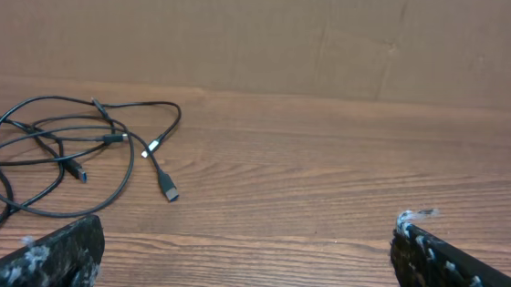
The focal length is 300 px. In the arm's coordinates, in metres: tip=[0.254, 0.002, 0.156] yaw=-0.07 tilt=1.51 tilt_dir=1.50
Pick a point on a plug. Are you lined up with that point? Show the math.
Plug: at (168, 188)
Going straight down, the gripper lands: below the image
Error right in the image ~ -0.081 m
Error up in the image ~ 0.194 m
Image right, in the arm's axes = (cos(yaw), sin(yaw)) = (cos(-0.07), sin(-0.07)) = (0.998, -0.070)
Image up, in the arm's axes = (-sin(yaw), cos(yaw)) = (0.070, 0.998)
Move = error right * image right + error up * image up = -0.081 * (0.998, -0.070) + 0.194 * (0.070, 0.998) = (-0.067, 0.199) m
Goal = tip + move = (0.254, 0.002) + (-0.067, 0.199) = (0.187, 0.201) m
Distance to move = sqrt((-0.067)**2 + 0.199**2) = 0.210 m
Lined up (within 0.02 m)? 0.210 >= 0.02, so no
